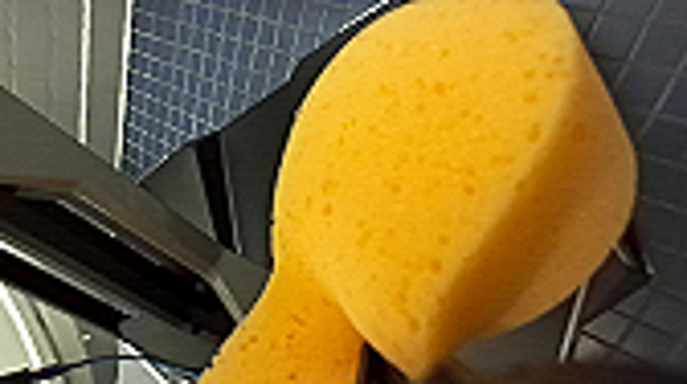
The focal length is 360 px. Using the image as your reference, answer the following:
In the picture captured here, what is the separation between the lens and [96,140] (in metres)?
1.063

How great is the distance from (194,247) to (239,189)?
8.96 inches

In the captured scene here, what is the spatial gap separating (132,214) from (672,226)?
605 mm

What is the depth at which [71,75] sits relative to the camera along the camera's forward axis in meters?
0.953

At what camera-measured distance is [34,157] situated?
0.745 ft

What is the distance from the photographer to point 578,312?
0.271 meters

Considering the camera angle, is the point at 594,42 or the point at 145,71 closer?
the point at 594,42

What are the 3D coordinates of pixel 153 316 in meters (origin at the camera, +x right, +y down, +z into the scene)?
(-0.133, 0.089, 0.261)

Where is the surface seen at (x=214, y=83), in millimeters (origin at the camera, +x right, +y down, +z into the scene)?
(-281, -263, 841)

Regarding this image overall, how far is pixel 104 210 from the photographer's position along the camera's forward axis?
0.831 ft

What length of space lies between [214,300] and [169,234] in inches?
2.73

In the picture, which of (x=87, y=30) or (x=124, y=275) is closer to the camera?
(x=124, y=275)

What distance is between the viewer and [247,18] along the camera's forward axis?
2.473 ft

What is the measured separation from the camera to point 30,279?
274 mm

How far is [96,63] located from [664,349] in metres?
1.340

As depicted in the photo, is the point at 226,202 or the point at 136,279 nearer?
the point at 136,279

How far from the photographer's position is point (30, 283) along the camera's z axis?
274mm
